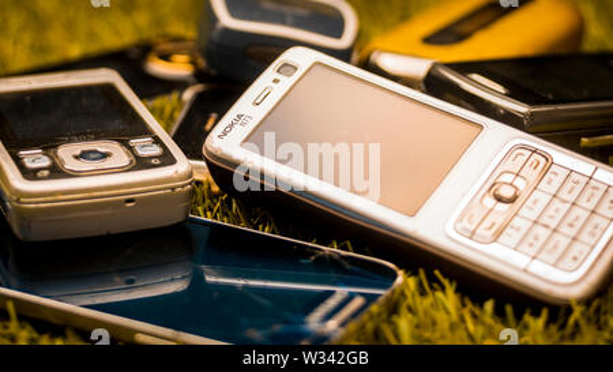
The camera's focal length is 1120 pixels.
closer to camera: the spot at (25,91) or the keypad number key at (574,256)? the keypad number key at (574,256)
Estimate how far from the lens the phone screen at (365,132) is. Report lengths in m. 0.282m
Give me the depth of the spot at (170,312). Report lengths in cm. 25.3cm
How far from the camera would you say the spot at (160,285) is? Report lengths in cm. 26.3cm
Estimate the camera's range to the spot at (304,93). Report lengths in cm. 29.0cm
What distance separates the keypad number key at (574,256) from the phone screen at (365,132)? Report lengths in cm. 6.1cm
